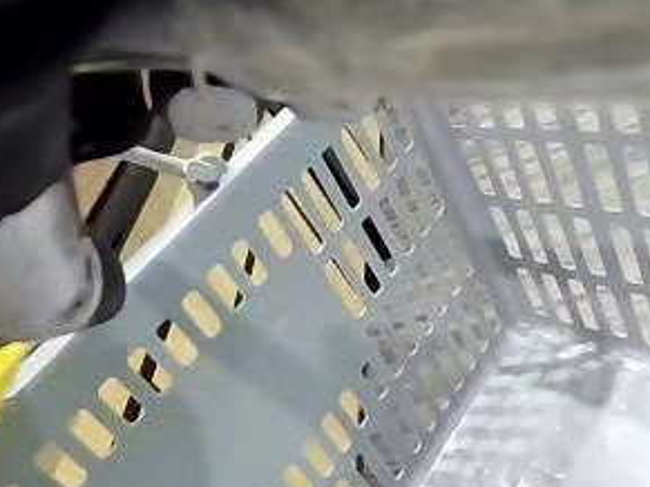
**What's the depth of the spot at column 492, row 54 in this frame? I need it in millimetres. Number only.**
62

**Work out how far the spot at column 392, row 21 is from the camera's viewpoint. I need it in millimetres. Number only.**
62

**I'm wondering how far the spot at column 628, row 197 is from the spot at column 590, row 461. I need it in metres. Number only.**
0.123

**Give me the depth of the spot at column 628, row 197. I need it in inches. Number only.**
10.8

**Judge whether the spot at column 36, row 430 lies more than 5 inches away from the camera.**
Yes.

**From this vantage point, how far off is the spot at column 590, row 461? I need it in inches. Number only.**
12.9

